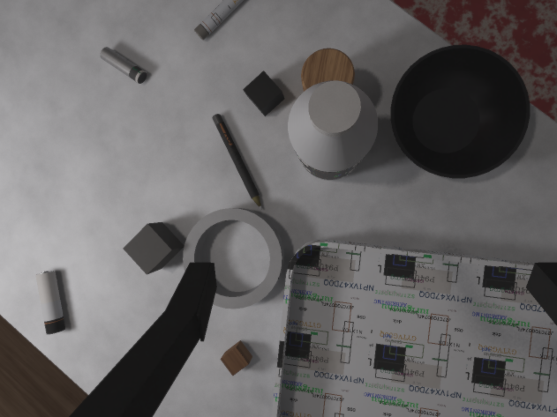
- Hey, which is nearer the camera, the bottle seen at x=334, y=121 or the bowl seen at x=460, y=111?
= bottle
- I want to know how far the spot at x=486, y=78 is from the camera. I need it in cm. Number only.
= 36.4
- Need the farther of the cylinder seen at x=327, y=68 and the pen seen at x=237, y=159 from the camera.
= pen
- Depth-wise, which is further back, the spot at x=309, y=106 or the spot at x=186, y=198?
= spot at x=186, y=198
